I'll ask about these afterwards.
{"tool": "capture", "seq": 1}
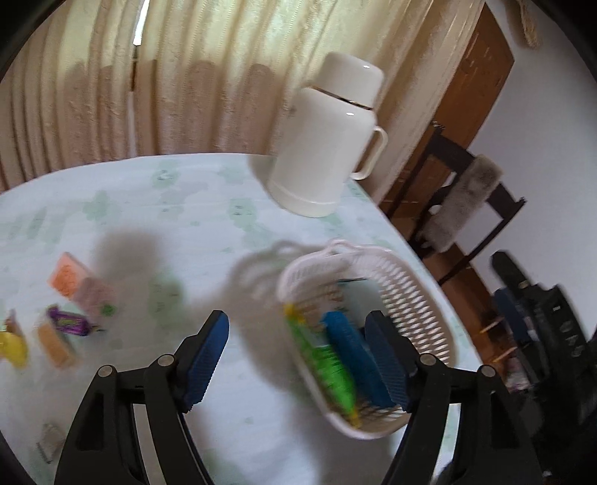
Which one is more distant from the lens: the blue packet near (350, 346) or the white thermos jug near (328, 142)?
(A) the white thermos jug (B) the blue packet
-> (A)
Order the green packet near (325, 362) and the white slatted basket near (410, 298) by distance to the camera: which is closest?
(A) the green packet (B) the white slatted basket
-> (A)
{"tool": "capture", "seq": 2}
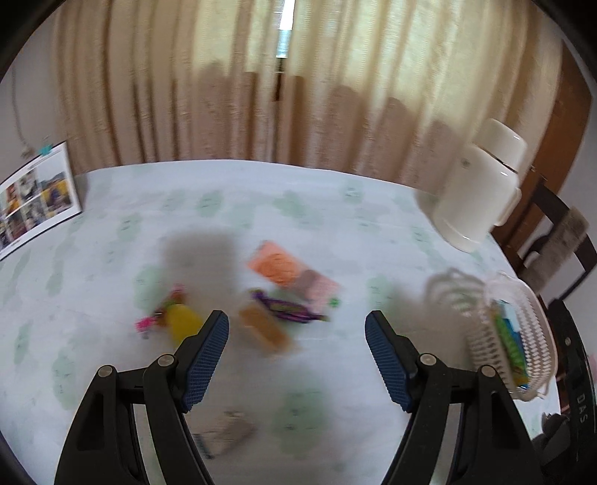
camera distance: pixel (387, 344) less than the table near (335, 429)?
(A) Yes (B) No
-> (A)
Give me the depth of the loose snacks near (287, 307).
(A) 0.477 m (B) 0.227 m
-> (B)
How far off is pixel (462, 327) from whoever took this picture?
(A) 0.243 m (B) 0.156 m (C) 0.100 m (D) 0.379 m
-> (A)
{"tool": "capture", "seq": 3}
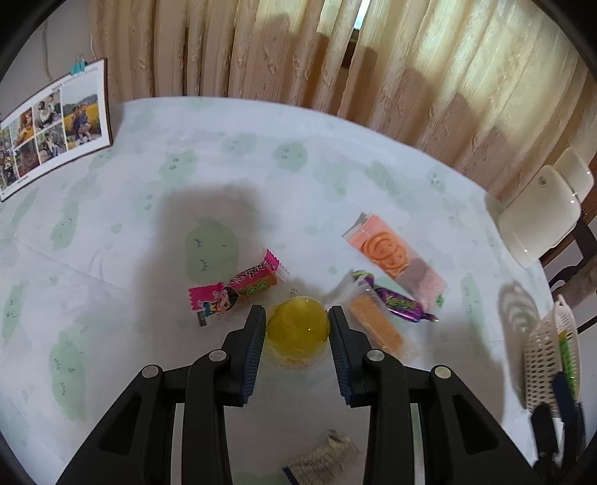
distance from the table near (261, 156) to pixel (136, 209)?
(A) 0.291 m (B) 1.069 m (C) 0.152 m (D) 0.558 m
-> (C)
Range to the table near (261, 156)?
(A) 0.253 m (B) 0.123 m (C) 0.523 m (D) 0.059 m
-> (A)
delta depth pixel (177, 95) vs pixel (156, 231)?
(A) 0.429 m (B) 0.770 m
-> (A)
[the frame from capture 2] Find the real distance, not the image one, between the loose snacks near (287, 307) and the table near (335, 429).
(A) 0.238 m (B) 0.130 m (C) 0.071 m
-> (B)
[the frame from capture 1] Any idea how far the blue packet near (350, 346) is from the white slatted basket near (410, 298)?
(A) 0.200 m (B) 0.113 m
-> (B)
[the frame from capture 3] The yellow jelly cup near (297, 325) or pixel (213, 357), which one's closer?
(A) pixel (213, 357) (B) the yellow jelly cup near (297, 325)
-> (A)
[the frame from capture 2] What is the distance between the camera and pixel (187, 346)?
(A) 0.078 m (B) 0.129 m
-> (A)
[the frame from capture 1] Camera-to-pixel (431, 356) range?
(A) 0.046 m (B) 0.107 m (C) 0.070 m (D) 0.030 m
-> (C)
